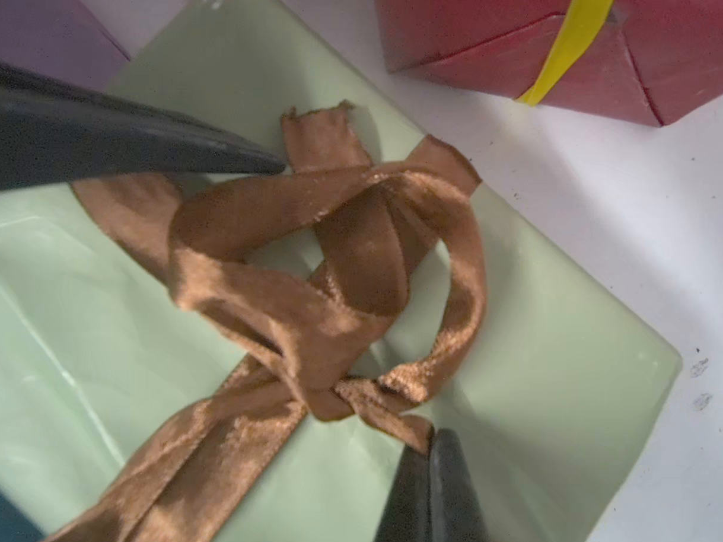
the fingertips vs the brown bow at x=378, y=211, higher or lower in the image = lower
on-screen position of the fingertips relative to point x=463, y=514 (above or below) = above
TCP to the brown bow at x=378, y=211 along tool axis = 0.034 m
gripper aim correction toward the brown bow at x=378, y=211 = left by 0.005 m, up by 0.043 m
